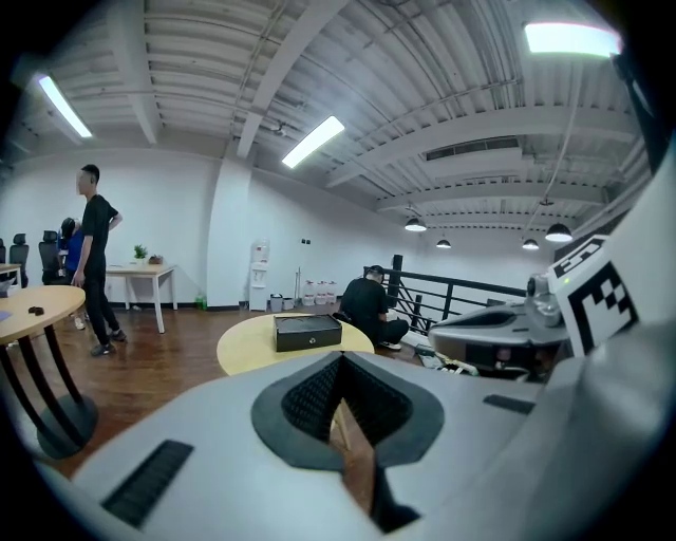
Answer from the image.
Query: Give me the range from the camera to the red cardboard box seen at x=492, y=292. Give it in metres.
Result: not in this picture
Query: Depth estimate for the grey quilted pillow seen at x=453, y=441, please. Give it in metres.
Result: grey quilted pillow not visible
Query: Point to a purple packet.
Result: not visible
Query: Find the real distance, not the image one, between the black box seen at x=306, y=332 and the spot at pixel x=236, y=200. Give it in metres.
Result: 2.80 metres
